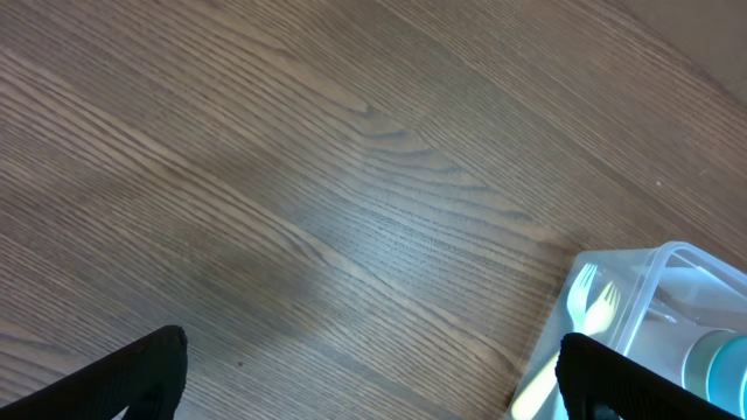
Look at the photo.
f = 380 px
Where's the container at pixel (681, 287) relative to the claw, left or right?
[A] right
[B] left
[A] right
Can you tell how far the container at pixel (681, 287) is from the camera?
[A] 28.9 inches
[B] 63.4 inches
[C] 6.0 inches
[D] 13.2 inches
[D] 13.2 inches
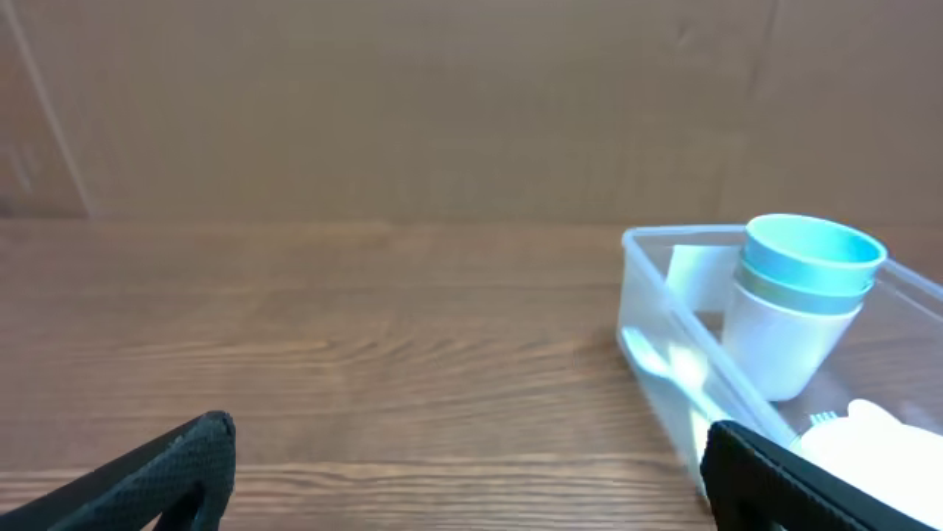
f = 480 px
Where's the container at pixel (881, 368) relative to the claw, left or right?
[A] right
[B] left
[A] right
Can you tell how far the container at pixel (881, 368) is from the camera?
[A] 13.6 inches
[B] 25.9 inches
[A] 13.6 inches
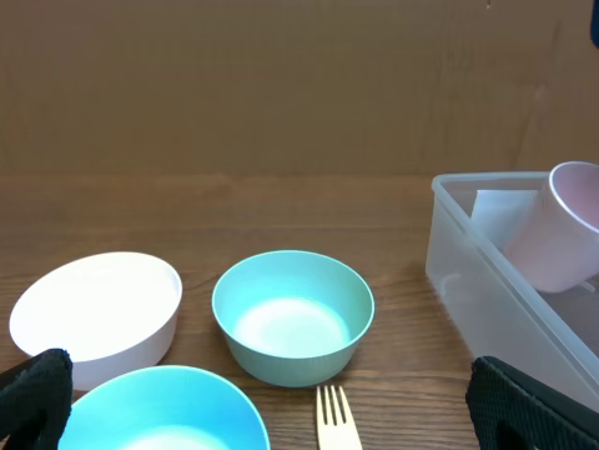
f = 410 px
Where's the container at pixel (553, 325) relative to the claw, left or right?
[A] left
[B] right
[B] right
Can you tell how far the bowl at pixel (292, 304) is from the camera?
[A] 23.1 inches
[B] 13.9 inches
[B] 13.9 inches
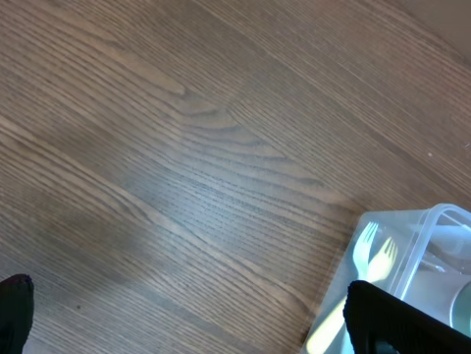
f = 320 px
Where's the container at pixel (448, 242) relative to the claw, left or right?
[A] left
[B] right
[B] right
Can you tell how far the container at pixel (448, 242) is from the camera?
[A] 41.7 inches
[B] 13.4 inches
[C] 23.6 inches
[B] 13.4 inches
